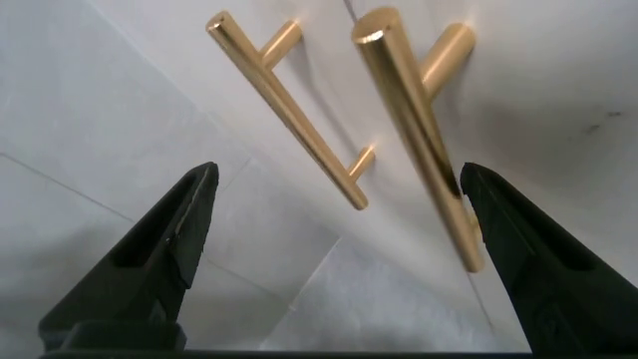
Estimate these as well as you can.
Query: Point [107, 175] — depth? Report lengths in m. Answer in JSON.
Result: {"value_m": 0.492}
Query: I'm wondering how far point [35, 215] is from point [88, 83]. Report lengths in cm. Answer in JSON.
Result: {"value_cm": 21.1}
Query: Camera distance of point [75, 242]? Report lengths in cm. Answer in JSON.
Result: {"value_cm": 51.1}
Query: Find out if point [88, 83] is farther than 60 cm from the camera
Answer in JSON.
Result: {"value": false}
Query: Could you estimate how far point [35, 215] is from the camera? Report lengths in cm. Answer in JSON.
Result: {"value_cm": 46.7}
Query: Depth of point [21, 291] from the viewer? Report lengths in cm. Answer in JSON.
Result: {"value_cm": 50.3}
